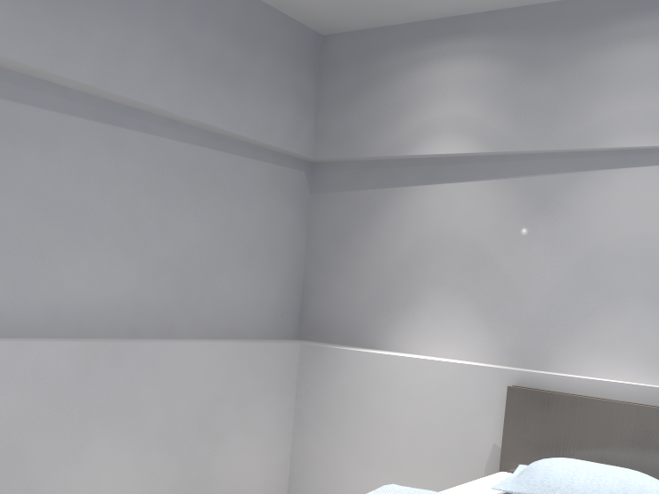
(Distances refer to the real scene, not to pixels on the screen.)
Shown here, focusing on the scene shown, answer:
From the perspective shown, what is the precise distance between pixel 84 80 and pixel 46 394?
52.5 inches

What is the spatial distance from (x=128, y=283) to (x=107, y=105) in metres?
0.84

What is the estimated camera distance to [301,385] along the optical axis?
14.7 ft

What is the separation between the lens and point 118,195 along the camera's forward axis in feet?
12.1

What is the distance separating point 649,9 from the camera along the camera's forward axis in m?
3.81

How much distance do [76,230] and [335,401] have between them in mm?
1727

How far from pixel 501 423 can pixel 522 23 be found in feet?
6.67

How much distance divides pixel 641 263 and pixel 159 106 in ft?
7.79

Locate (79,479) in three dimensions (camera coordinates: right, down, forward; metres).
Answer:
(-1.09, 1.01, 3.35)

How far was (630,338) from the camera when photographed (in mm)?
3757

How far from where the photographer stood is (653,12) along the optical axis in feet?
12.5

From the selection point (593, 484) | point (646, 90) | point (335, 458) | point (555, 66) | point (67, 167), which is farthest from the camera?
point (335, 458)

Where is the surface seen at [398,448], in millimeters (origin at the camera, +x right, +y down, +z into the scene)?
(365, 1065, 4159)

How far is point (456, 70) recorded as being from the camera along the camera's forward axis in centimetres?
432

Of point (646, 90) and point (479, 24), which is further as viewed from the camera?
point (479, 24)

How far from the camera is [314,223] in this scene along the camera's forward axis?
4868mm

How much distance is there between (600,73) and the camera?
3.90m

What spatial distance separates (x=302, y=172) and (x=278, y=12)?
945 mm

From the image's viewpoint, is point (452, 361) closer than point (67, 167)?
No

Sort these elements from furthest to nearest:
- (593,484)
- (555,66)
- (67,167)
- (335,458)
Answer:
1. (335,458)
2. (555,66)
3. (67,167)
4. (593,484)

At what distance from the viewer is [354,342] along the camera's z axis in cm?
462

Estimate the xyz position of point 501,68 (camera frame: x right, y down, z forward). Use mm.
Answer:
(891, -921, 4183)
